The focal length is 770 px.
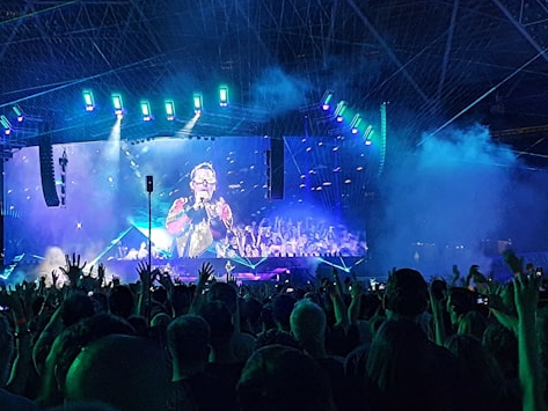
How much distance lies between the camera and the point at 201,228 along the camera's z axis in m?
26.6

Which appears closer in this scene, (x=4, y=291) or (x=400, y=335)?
(x=400, y=335)

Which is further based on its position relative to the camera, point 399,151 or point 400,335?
point 399,151

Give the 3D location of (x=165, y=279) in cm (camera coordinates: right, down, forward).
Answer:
(-133, 91, 938)

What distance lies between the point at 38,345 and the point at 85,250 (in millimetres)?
24389

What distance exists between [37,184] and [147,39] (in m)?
7.34

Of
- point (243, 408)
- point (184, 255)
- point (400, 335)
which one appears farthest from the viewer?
point (184, 255)

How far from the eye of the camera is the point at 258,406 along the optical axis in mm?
1914

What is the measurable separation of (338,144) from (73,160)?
9.73 m

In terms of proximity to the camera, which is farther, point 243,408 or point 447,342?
point 447,342

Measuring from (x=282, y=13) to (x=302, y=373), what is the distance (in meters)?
23.6

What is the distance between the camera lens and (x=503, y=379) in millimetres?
3666

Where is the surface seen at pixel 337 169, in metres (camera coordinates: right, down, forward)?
(2.19, -1.25, 27.02)

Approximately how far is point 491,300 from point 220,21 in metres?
21.9

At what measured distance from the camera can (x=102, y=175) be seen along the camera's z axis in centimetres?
2775

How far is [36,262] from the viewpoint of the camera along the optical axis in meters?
28.1

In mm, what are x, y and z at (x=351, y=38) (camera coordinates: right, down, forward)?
(2573, -5573, 25936)

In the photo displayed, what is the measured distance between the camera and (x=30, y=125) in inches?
1037

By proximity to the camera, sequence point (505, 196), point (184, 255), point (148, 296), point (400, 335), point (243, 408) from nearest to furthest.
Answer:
point (243, 408), point (400, 335), point (148, 296), point (184, 255), point (505, 196)

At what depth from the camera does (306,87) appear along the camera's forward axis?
27724 mm

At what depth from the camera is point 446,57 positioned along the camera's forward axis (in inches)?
945

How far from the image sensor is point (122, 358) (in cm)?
199

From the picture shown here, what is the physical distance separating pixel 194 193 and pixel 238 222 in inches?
73.4
